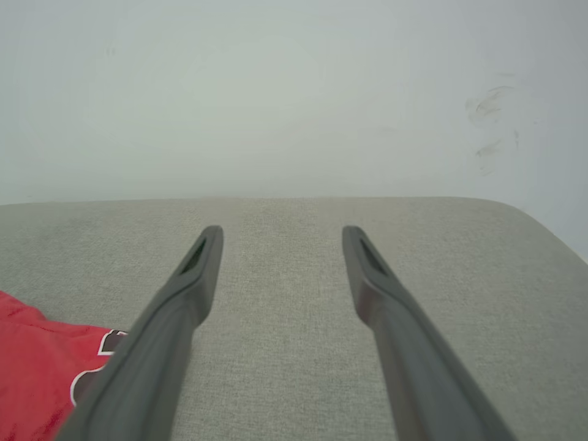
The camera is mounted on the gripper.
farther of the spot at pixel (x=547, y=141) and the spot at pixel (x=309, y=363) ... the spot at pixel (x=547, y=141)
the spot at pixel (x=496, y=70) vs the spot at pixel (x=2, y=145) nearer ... the spot at pixel (x=496, y=70)
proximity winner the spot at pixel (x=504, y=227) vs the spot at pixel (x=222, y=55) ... the spot at pixel (x=504, y=227)
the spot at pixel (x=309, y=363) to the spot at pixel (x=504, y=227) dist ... 34.4 cm
